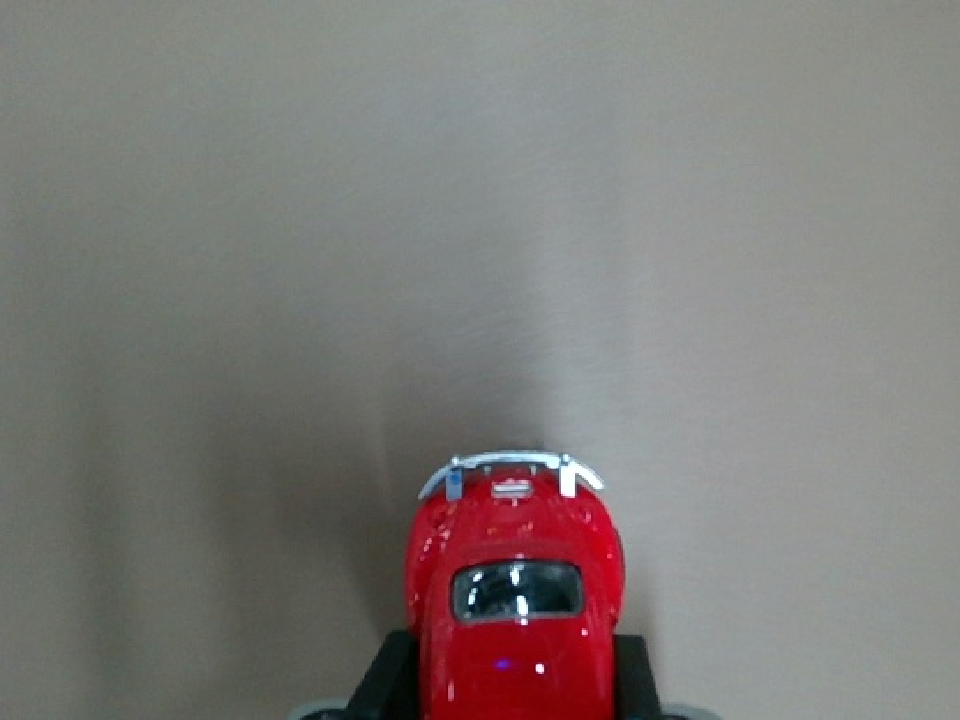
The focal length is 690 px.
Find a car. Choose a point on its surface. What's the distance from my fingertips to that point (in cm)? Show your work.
Where the fingertips would meet: pixel (520, 674), depth ≈ 16.4 cm
Car: pixel (516, 555), depth ≈ 13.0 cm
Ahead = object depth - fingertip depth = 13.0 - 16.4 = -3.4 cm
Right of the fingertips ≈ 0.1 cm
Down from the fingertips ≈ -3.5 cm
Straight-line distance = √(ahead² + right² + down²) = √((-3.4)² + 0.1² + (-3.5)²) = 4.9 cm
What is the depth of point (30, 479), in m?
0.147
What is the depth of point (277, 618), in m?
0.157
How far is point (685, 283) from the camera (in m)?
0.174
